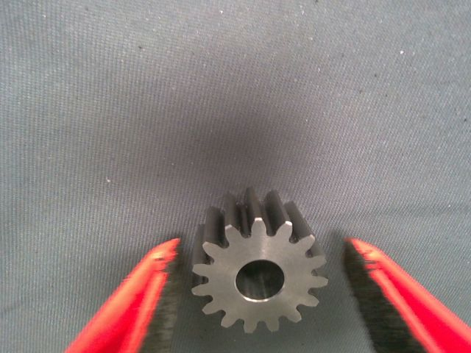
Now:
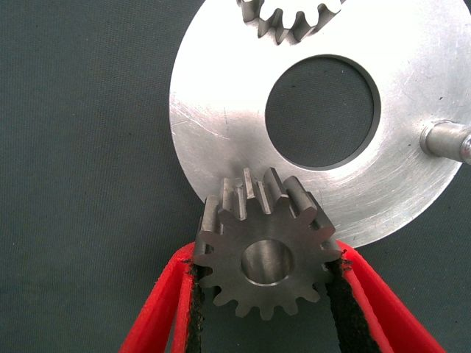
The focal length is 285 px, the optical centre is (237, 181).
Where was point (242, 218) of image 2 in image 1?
moved
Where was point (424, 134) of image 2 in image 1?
out of view
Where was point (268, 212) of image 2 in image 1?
moved
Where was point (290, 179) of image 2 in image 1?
on the gripper
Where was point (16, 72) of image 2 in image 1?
out of view
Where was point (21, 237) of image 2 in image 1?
out of view
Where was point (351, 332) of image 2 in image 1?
on the gripper
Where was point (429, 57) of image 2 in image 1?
out of view
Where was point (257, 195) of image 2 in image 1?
on the gripper
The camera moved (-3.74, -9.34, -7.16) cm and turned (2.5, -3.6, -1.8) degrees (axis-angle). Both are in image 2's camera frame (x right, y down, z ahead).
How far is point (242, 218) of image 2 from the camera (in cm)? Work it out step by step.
In image 1: it moved, so can't triangulate
Depth by eye ≈ 7.5 cm
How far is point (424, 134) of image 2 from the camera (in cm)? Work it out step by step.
In image 1: out of view, so can't triangulate
Depth by eye ≈ 11.3 cm
